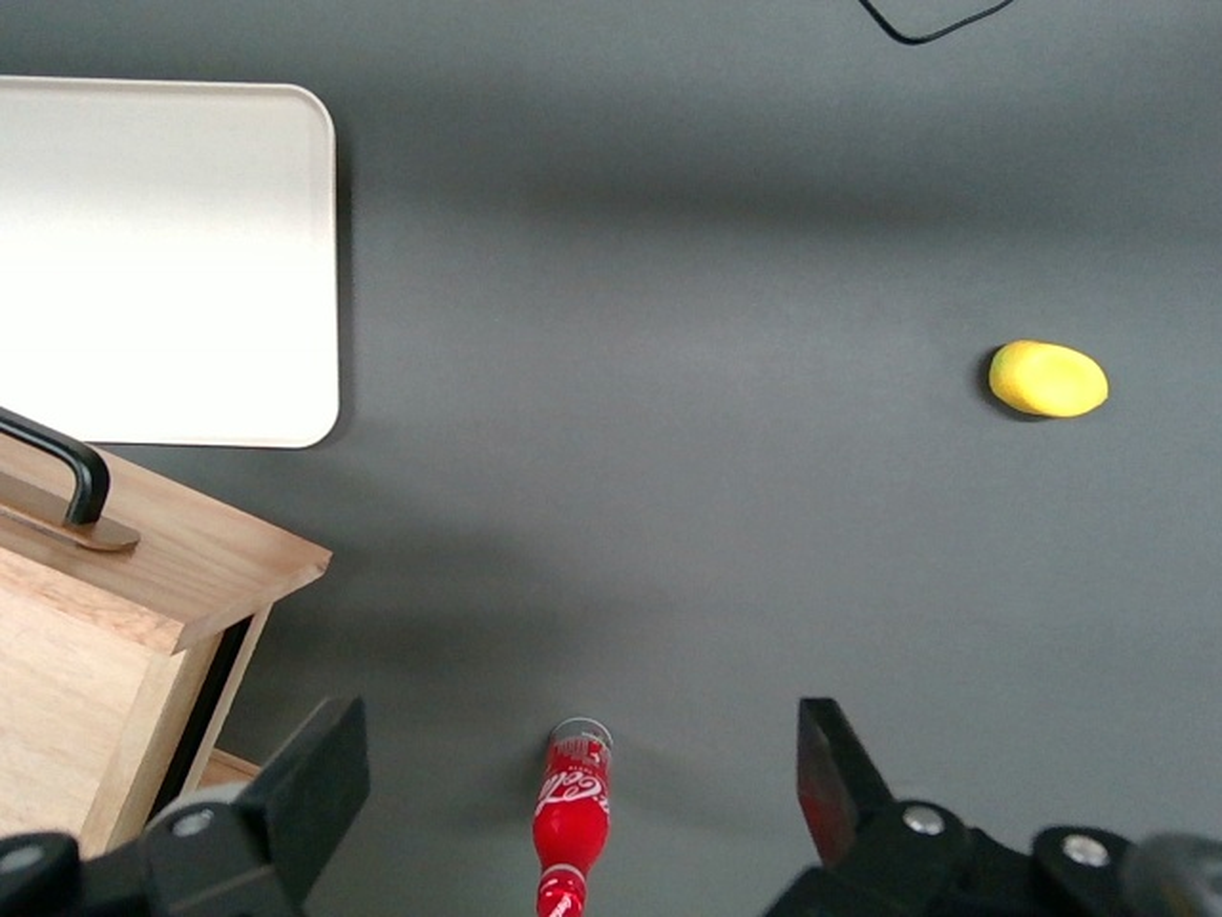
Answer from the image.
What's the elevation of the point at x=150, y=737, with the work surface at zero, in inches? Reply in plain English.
Relative to the work surface, the height of the point at x=150, y=737 is 10.9 in.
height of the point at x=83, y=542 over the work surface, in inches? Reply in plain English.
Relative to the work surface, the height of the point at x=83, y=542 is 10.8 in.
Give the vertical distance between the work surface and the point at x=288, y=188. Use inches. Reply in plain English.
Relative to the work surface, the height of the point at x=288, y=188 is 0.0 in.
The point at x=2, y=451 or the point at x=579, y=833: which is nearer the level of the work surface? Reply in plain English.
Of the point at x=2, y=451 and the point at x=579, y=833, the point at x=579, y=833 is lower.
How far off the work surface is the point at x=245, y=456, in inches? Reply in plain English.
Measured up from the work surface, the point at x=245, y=456 is at 0.0 in.
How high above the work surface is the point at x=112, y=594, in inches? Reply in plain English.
Relative to the work surface, the height of the point at x=112, y=594 is 11.8 in.
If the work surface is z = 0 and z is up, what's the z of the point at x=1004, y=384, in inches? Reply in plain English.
The point at x=1004, y=384 is 1.0 in above the work surface.
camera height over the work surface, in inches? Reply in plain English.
The lens's height over the work surface is 22.8 in.
